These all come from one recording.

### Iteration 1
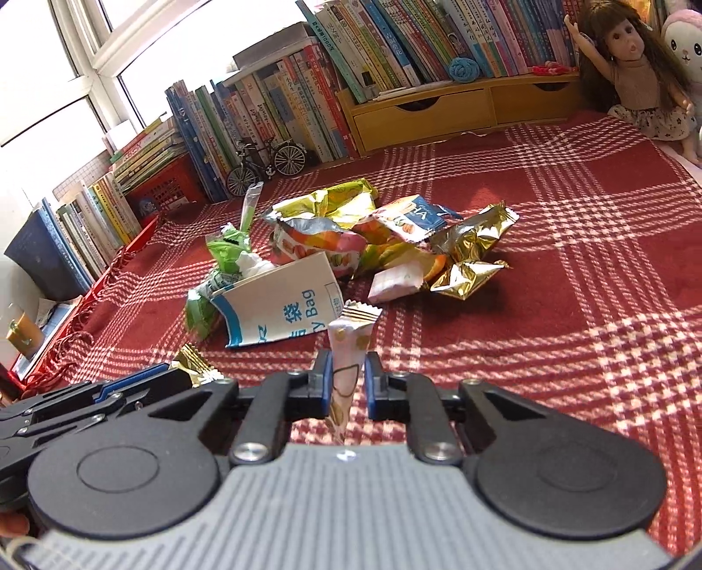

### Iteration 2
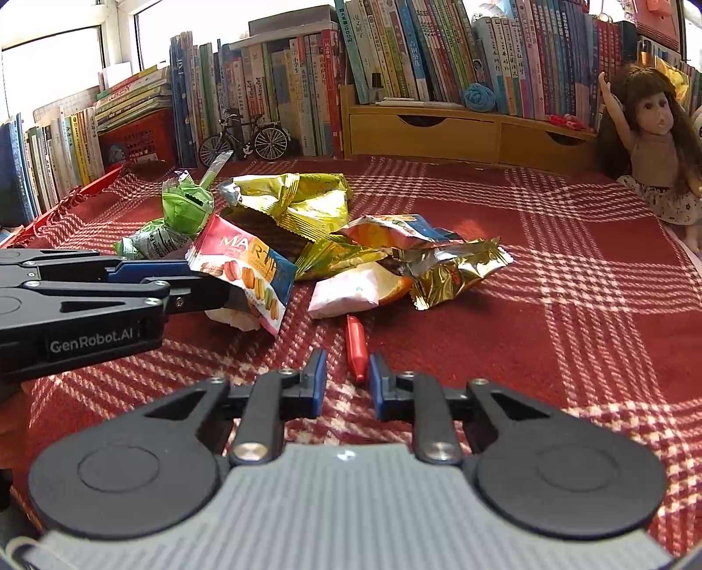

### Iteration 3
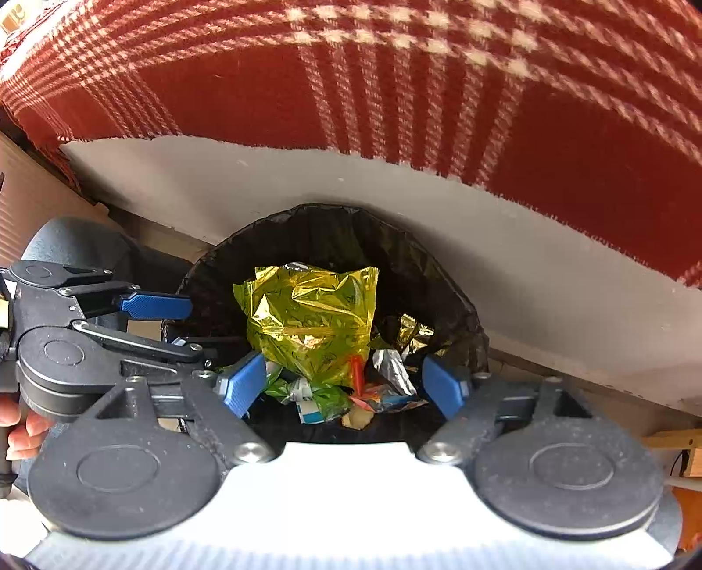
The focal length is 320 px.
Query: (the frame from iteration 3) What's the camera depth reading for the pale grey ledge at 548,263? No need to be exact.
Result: About 10 in
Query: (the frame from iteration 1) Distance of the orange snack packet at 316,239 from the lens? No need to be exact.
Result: About 10 in
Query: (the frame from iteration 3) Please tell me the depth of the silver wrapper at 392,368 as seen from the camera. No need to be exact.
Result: About 14 in
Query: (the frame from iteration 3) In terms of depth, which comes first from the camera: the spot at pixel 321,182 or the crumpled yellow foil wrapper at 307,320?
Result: The spot at pixel 321,182
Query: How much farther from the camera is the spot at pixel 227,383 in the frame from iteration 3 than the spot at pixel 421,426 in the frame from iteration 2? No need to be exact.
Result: 1 in
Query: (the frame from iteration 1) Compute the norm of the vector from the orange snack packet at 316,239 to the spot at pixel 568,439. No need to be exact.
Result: About 9 in
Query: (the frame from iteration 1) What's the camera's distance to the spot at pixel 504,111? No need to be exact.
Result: About 18 in
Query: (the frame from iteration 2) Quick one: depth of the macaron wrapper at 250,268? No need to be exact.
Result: About 7 in
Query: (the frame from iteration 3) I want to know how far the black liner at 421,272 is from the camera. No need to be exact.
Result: About 11 in
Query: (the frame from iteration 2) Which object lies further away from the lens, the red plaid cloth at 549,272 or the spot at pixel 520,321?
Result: The red plaid cloth at 549,272
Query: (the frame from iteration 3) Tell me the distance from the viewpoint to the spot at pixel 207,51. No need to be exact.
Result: About 5 in
